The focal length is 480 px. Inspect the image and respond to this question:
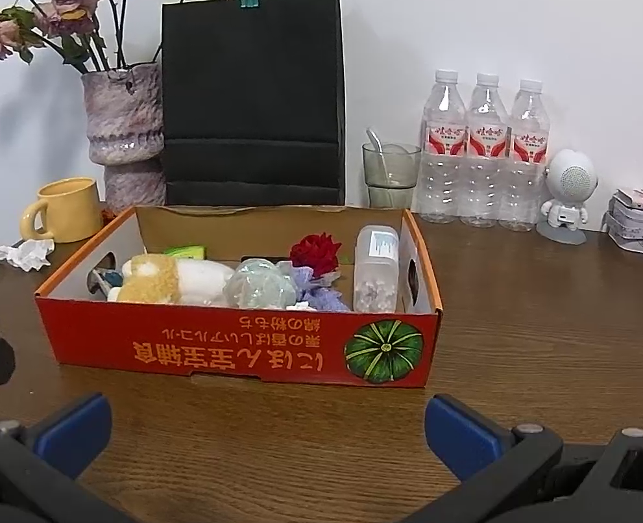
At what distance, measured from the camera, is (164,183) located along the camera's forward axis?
2.435 feet

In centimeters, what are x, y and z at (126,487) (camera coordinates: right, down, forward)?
(-12.3, 14.6, 26.9)

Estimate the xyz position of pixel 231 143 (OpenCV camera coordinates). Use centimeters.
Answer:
(-12.1, -16.2, 64.3)

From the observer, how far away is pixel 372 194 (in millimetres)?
706

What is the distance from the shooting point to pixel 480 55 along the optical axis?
642 millimetres

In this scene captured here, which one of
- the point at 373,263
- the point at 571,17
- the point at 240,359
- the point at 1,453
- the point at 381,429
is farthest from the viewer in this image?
the point at 571,17

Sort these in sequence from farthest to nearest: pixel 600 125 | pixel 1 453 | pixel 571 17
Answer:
1. pixel 600 125
2. pixel 571 17
3. pixel 1 453

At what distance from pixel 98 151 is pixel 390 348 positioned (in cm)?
55.0

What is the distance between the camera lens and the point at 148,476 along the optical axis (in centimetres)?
27.9

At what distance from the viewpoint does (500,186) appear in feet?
2.189

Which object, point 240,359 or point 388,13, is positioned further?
point 388,13

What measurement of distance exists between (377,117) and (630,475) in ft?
2.254

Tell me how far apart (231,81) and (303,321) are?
15.99 inches

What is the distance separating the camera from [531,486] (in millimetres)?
73

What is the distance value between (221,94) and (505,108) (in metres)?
0.410

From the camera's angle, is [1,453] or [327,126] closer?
[1,453]

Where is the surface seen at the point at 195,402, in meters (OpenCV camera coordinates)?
(-0.095, 0.107, 0.348)

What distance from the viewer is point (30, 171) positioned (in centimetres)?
84.0

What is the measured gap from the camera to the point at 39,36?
55.9 cm

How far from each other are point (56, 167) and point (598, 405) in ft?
3.079

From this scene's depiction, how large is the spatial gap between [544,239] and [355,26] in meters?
0.415

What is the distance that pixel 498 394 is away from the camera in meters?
0.363

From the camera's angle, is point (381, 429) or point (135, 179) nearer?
point (381, 429)
